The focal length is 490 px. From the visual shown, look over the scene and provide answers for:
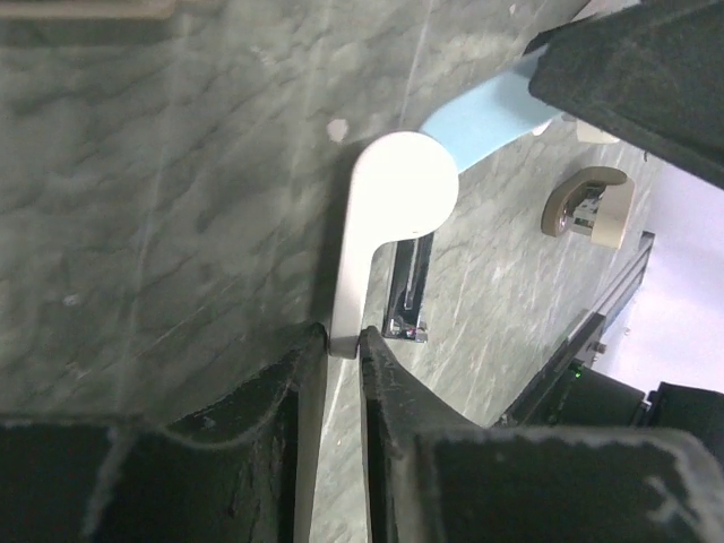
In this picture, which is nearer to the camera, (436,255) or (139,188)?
(139,188)

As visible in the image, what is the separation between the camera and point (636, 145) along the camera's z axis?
9.9cm

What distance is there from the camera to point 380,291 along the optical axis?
0.558 ft

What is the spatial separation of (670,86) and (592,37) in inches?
0.69

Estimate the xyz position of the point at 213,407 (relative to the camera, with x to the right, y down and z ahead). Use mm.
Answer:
(-26, 24, 84)

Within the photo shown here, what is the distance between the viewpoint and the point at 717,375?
607 mm

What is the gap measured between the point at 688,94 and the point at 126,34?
10.4cm

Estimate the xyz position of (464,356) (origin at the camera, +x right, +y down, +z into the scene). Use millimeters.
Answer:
(53, 44, 252)

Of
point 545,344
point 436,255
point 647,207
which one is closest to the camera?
point 436,255

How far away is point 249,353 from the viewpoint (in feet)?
0.436

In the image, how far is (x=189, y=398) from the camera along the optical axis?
0.122 m

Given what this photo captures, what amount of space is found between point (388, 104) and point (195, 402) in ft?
0.324

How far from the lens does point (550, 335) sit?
37.3 centimetres

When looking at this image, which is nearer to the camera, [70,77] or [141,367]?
[70,77]

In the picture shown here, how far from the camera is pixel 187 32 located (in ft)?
0.305

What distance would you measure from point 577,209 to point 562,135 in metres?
0.042

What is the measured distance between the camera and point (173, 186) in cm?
10.1

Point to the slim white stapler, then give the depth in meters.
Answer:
(381, 204), 0.123 meters
